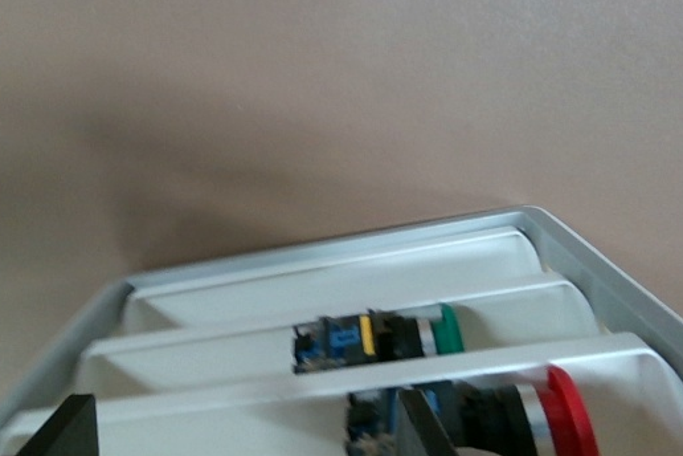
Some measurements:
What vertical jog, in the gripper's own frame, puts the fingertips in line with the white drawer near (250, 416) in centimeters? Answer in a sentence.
The up/down offset of the white drawer near (250, 416) from the tool axis, in the end effector's frame, is 1.7 centimetres down.
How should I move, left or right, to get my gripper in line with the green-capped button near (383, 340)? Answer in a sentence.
In the photo, the green-capped button near (383, 340) is found to the right of the gripper.
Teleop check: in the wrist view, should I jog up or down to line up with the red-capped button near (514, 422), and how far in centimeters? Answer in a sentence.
Viewed through the wrist-mounted camera, the red-capped button near (514, 422) is displaced vertically from the gripper's boresight by 0.4 centimetres down.
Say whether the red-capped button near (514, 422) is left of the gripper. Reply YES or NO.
NO
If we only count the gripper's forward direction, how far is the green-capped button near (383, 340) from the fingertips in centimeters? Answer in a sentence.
The forward distance from the fingertips along the gripper's axis to the green-capped button near (383, 340) is 6.3 centimetres.
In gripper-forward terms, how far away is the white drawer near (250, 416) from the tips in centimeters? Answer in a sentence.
The axial distance from the jaws to the white drawer near (250, 416) is 2.4 centimetres.
